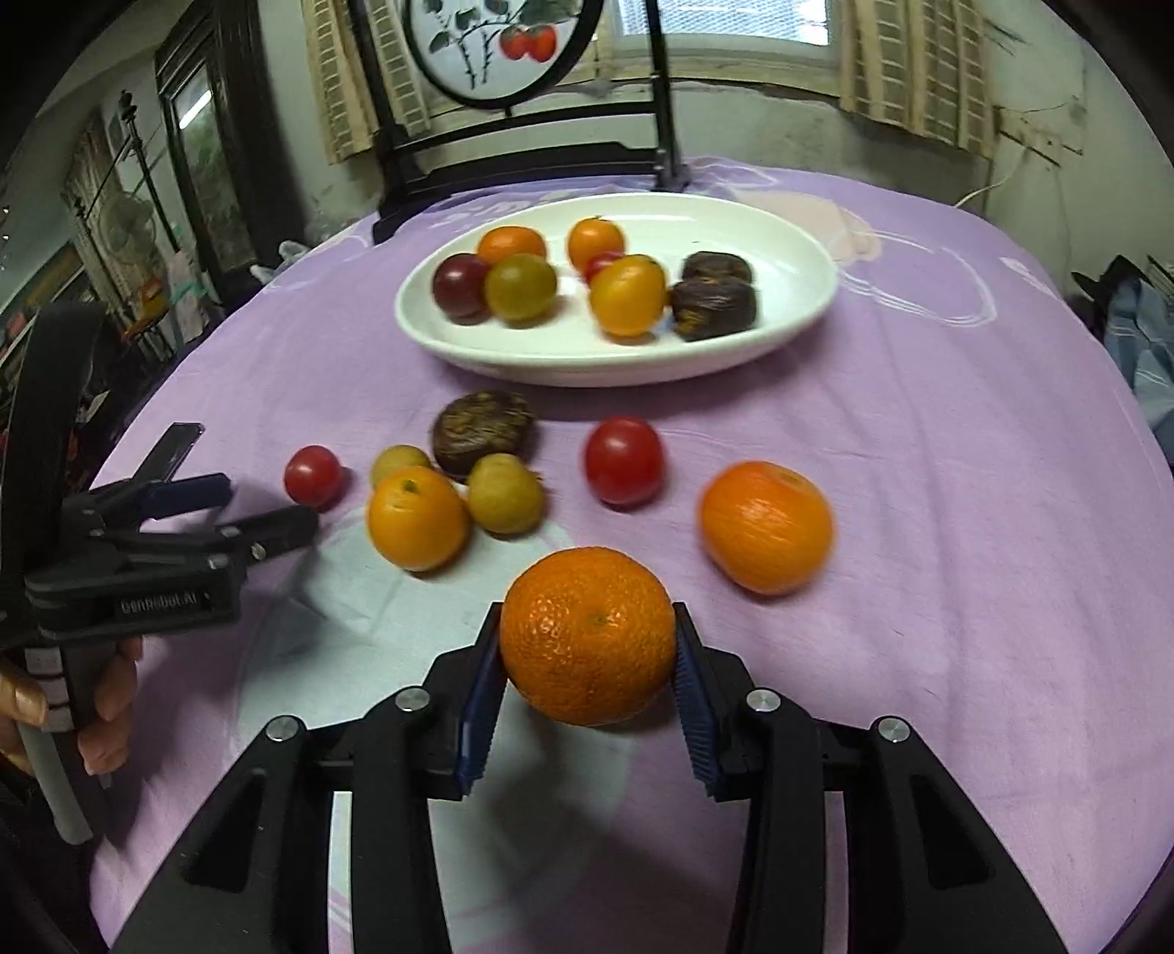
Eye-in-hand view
Q1. distance from the white oval dish at x=793, y=294 to the orange mandarin at x=589, y=635?
[A] 397 millimetres [B] 121 millimetres [C] 219 millimetres [D] 719 millimetres
A1. C

Q2. distance from the orange tomato at x=417, y=518 to the dark brown fruit at x=481, y=434?
[A] 21 millimetres [B] 45 millimetres
A2. B

Q3. distance from the dark wooden stand at x=514, y=177 to the small red tomato at x=312, y=475?
[A] 900 millimetres [B] 428 millimetres
A3. B

Q4. Tell me: the small red tomato at x=312, y=475 or the orange mandarin, which is nearer the camera?
[A] the orange mandarin [B] the small red tomato
A4. A

